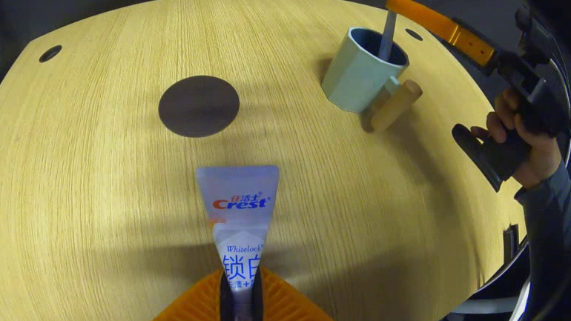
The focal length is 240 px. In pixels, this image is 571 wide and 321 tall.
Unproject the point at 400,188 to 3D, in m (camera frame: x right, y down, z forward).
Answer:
(0.119, 0.030, 0.222)

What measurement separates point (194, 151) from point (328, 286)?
0.554ft

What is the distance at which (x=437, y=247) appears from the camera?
209 millimetres

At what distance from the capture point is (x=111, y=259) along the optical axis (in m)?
0.132

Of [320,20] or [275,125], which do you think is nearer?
[275,125]

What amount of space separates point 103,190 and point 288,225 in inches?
6.14

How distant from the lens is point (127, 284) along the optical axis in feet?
0.420

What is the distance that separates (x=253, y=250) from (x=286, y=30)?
0.971ft

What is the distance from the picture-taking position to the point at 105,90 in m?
0.183

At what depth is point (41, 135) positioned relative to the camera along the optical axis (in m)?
0.147

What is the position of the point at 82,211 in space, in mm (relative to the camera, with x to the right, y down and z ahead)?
(-165, 47, 138)

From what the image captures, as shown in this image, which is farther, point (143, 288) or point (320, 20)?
point (320, 20)

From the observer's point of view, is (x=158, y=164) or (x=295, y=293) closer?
(x=295, y=293)

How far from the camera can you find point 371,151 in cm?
22.9

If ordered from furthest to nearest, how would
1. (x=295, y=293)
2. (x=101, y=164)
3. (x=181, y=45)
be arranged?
(x=181, y=45), (x=101, y=164), (x=295, y=293)

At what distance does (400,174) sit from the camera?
0.751ft

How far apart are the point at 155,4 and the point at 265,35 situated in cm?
20.4

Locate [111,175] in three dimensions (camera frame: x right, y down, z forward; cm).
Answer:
(-14.2, 1.3, 15.7)

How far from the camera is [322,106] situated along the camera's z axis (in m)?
0.229

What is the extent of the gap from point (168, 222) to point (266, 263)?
83 mm

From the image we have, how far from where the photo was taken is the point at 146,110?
0.185 meters

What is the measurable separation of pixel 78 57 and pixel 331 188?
35.3 cm

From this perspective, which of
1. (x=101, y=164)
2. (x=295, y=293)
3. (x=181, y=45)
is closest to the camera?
(x=295, y=293)
